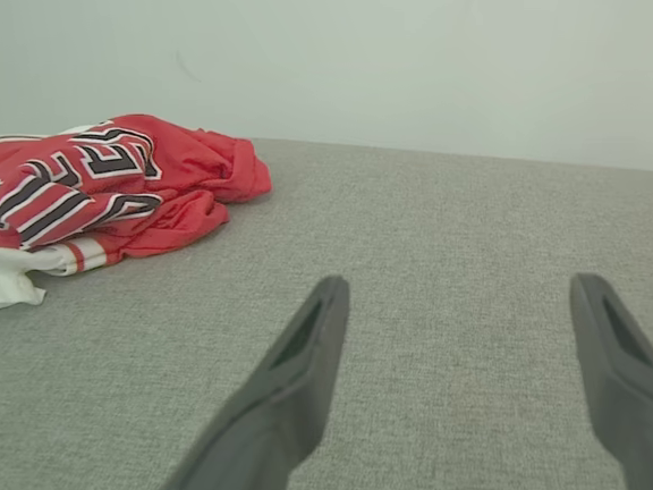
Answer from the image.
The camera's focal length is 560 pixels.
Input: Find the distance between the spot at pixel <599, 150> and the camera. Answer in mm. Reply in plain English.
Output: I'd say 616 mm.
Input: Taking the spot at pixel <626, 68> as the reference, how far behind it is the spot at pixel <36, 104> in depth, in mm? Reply in plain English.
Output: 193 mm farther.
Input: how far apart the spot at pixel <228, 483> and the spot at pixel <36, 104>
Answer in mm. Reply in plain English.
Output: Around 791 mm.
Input: the spot at pixel <596, 143> or the spot at pixel <194, 473> nearer to camera
Reply in plain English.
Output: The spot at pixel <194, 473>, it seems.
Input: The spot at pixel <194, 473> from the spot at pixel <626, 68>, distance, in mm? Reply in plain English.
Output: Somewhere around 648 mm.
Input: I'd like the distance from the camera to the spot at pixel <607, 6>. Answer in mm. Reply in plain English.
Output: The spot at pixel <607, 6> sits about 546 mm away.
